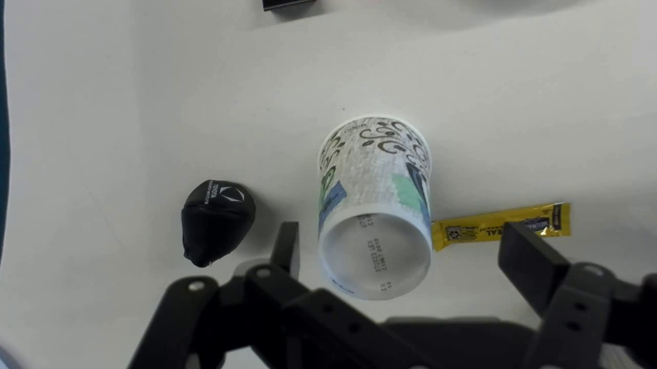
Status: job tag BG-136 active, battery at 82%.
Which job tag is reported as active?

Job tag BG-136

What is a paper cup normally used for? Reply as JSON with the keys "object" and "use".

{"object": "paper cup", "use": "holding drinks"}

Before the grasp: does the object located at (218, 220) fit within a 90 mm grip aperture? (yes/no)

Yes

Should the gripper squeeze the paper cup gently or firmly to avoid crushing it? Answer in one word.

Gently

Where along the depth axis is the object located at (218, 220), counting from the camera? Tell me briefly.

The object located at (218, 220) sits about 273 mm away.

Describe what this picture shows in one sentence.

A black gripper is over a pale surface holding a patterned paper cup, a slim yellow packet and a rounded black object with a small white logo.

